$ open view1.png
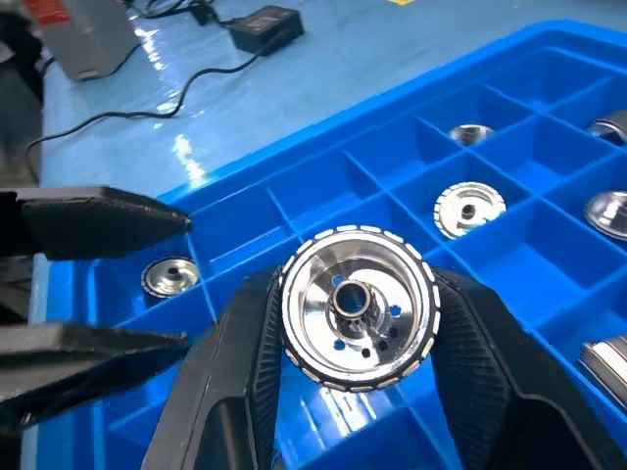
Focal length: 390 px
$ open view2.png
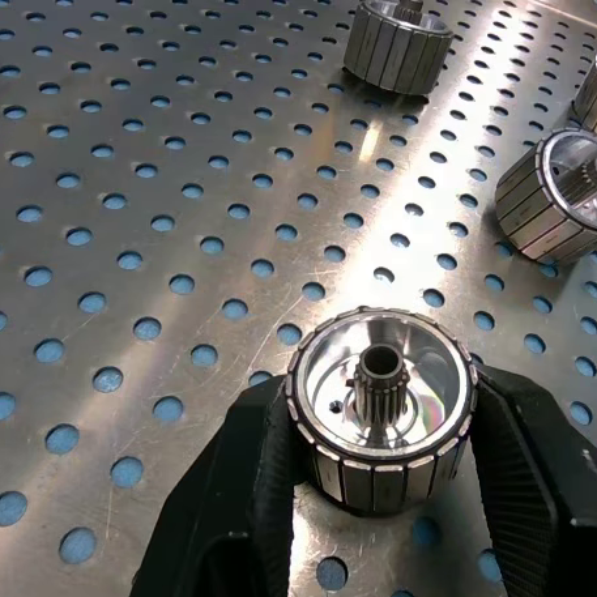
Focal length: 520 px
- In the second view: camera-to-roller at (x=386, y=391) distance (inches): 3.7
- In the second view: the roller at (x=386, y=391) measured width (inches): 1.5
